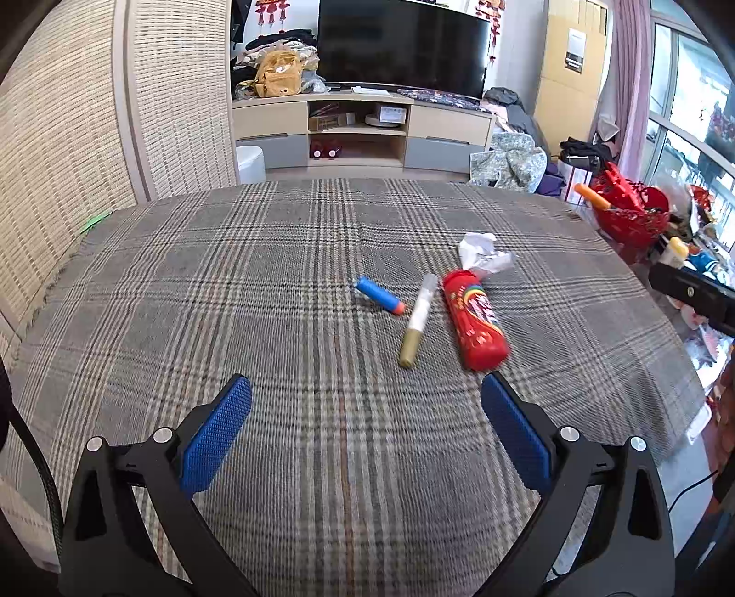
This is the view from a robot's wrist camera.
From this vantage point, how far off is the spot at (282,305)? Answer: 24.0 centimeters
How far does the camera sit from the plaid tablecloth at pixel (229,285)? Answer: 25.3 centimeters
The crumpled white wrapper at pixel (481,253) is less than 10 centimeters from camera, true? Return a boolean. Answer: false
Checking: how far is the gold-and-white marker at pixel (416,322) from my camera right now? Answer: 22.2 centimeters
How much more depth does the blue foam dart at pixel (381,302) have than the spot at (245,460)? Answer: 9.1 centimeters
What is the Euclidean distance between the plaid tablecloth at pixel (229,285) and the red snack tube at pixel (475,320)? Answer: 22.4 centimeters
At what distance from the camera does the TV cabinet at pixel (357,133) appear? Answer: 128.6 centimeters
